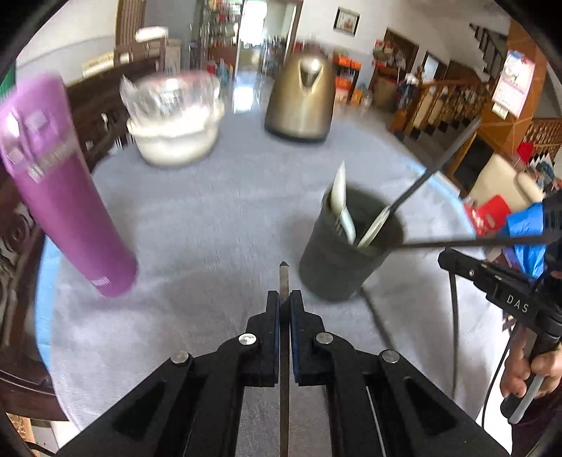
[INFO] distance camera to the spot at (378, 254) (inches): 6
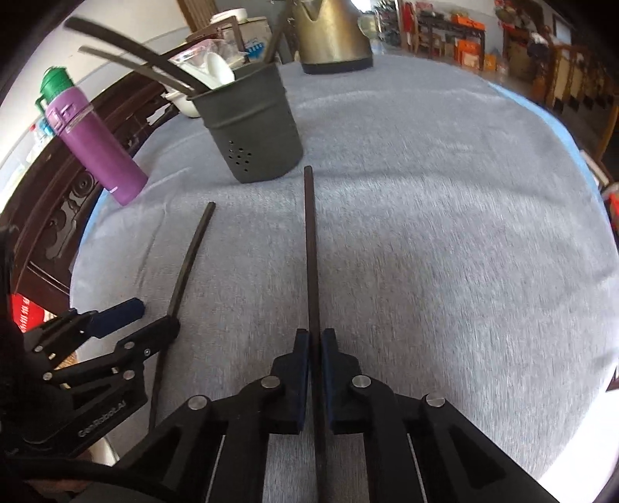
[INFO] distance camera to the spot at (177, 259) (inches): 7
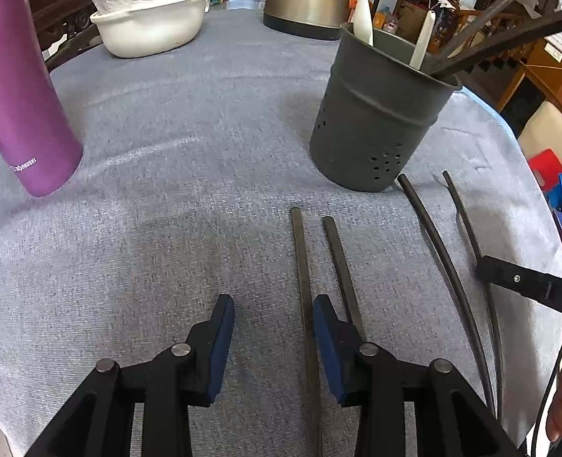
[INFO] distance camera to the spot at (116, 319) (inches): 5
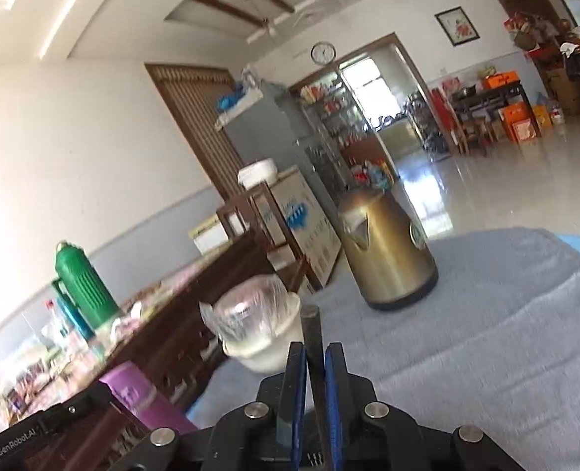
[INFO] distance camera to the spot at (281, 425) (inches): 3
